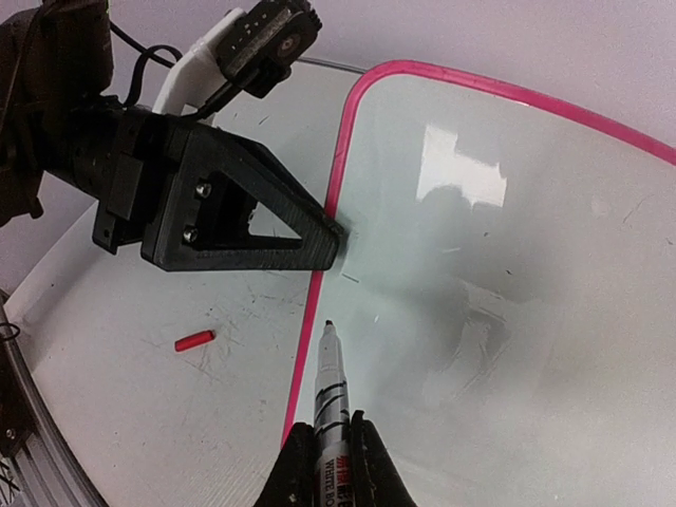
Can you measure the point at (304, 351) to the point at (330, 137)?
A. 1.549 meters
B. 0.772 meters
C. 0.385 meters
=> C. 0.385 meters
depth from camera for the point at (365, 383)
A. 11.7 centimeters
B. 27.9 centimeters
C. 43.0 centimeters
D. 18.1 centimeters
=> D. 18.1 centimeters
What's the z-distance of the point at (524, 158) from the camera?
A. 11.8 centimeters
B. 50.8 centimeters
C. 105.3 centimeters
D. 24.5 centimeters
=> A. 11.8 centimeters
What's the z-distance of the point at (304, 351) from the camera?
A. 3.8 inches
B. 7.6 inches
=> B. 7.6 inches
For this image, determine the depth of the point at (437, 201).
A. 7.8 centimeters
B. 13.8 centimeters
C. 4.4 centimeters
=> B. 13.8 centimeters
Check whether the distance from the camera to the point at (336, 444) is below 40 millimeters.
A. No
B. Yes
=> A. No
